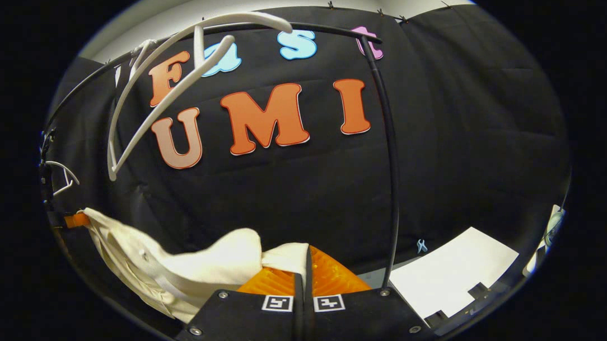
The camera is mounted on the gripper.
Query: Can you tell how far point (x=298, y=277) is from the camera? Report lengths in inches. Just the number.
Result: 3.6
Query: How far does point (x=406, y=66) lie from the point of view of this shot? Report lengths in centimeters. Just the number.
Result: 75.8
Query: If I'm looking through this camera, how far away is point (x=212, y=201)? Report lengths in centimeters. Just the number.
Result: 83.4
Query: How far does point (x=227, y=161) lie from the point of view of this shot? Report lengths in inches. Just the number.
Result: 31.0
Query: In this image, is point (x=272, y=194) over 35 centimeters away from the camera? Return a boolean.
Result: True
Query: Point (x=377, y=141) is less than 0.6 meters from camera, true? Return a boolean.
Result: False
